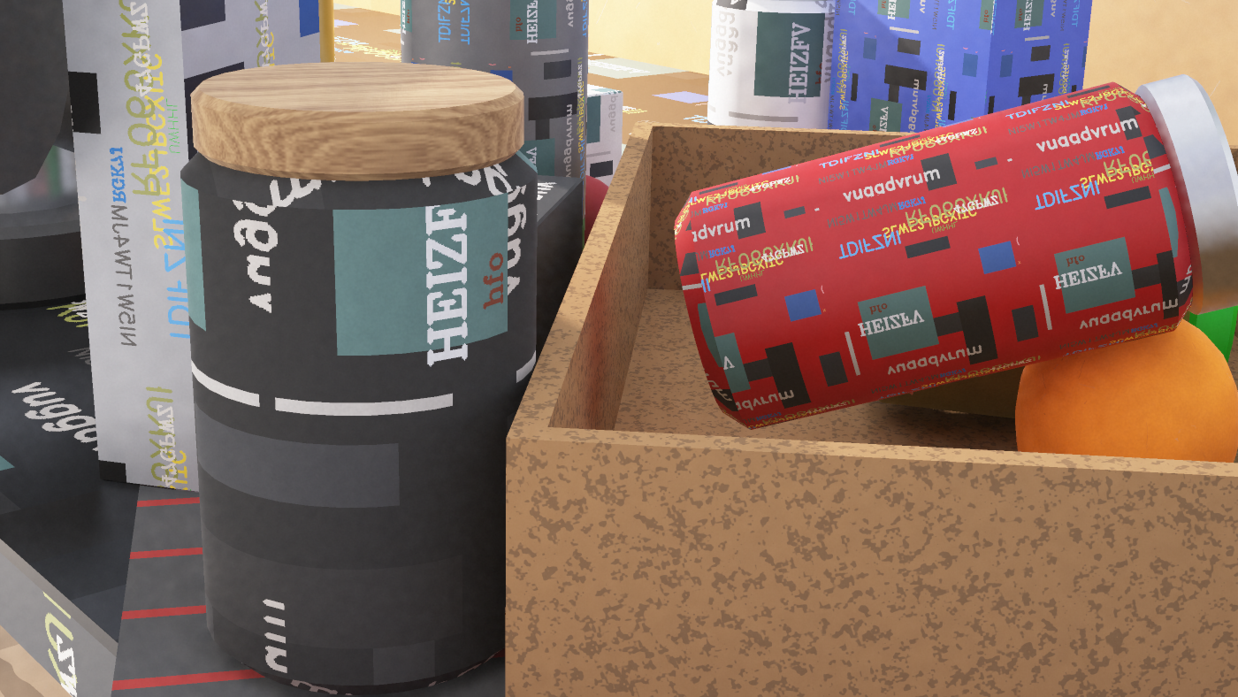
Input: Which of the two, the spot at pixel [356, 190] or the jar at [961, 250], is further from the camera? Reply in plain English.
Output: The jar at [961, 250] sits farther back.
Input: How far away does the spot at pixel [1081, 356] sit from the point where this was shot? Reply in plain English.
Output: Its depth is about 46.3 cm.
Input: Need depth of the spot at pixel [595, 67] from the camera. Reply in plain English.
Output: It's roughly 136.7 cm from the lens.
